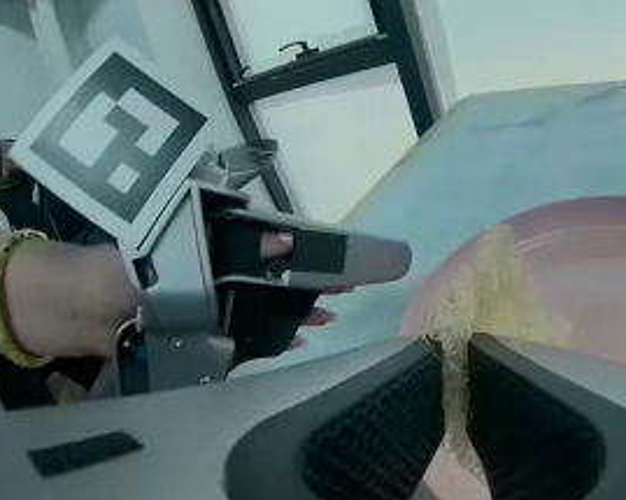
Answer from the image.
Q: How far off is pixel [345, 68] from pixel [461, 59]?
(A) 16.8 inches
(B) 10.3 inches
A: (A)
Q: Does pixel [185, 224] or pixel [345, 68] sit farther from the camera?
(A) pixel [345, 68]
(B) pixel [185, 224]
A: (A)
Q: What depth does the camera see pixel [599, 54] at?
(A) 16.1 inches
(B) 25.2 inches
A: (B)
Q: What distance is there between pixel [429, 254] and pixel [417, 68]?
(A) 17.8 inches
(B) 34.1 inches
(C) 9.3 inches
A: (B)
Q: Where along the depth axis is pixel [429, 254], counting from the camera?
(A) 60.4 inches
(B) 132.5 inches
(C) 27.6 inches
(D) 12.6 inches
A: (D)
Q: Does pixel [417, 68] sit beyond the 80 inches mark from the camera?
(A) Yes
(B) No
A: (B)
